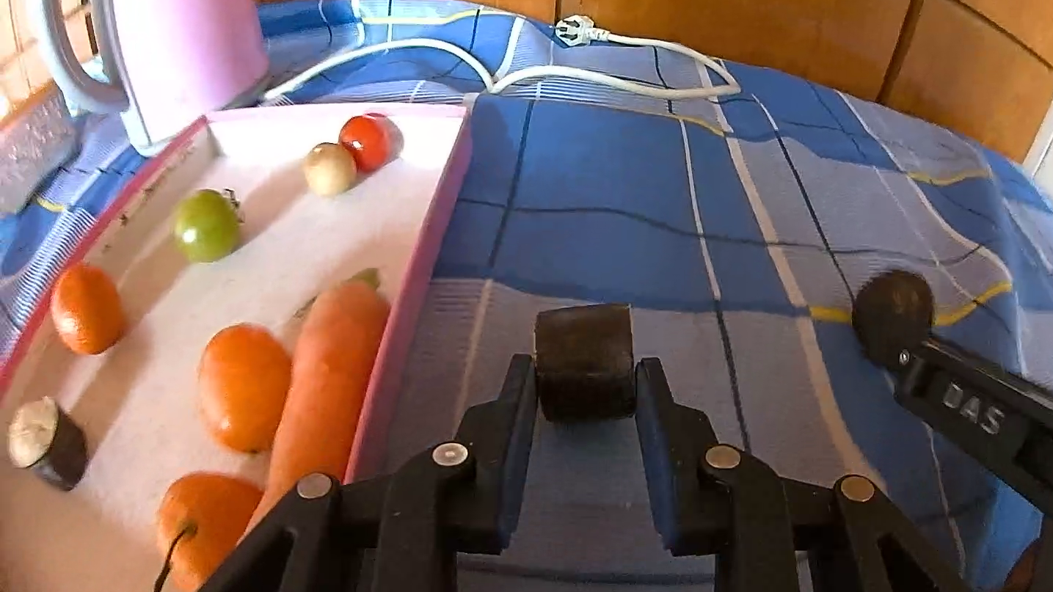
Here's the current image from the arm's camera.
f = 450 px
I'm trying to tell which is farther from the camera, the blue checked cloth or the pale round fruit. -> blue checked cloth
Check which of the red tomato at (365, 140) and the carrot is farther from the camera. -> red tomato
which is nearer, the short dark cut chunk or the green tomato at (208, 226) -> short dark cut chunk
